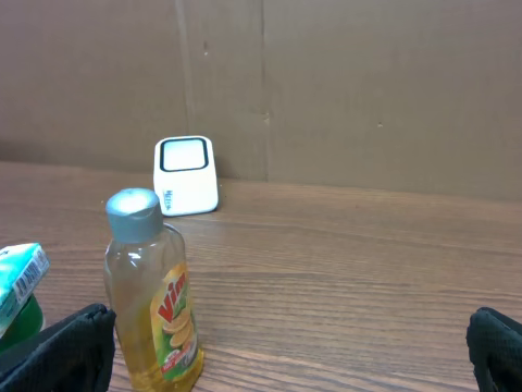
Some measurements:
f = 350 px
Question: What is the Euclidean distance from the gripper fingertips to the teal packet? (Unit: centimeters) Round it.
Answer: 24

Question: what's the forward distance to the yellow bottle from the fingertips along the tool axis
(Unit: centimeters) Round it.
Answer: 11

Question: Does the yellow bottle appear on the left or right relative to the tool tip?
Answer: left

